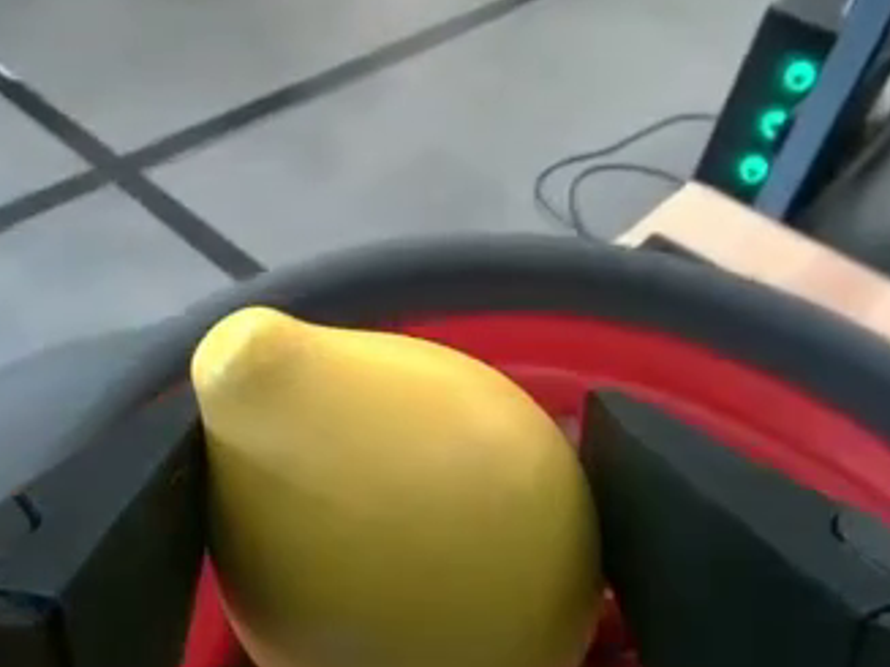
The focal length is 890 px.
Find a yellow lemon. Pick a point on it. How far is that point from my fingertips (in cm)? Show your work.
Where the fingertips would meet: at (403, 444), depth ≈ 11.0 cm
Yellow lemon: at (398, 513), depth ≈ 8.4 cm
Ahead = object depth − fingertip depth = 8.4 − 11.0 = -2.6 cm
Right of the fingertips ≈ -0.3 cm
Down from the fingertips ≈ 0.2 cm
Total distance = √(ahead² + right² + down²) = √((-2.6)² + (-0.3)² + 0.2²) = 2.6 cm
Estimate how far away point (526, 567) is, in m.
0.085
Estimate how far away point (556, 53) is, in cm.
255.2
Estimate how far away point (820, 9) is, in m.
1.857
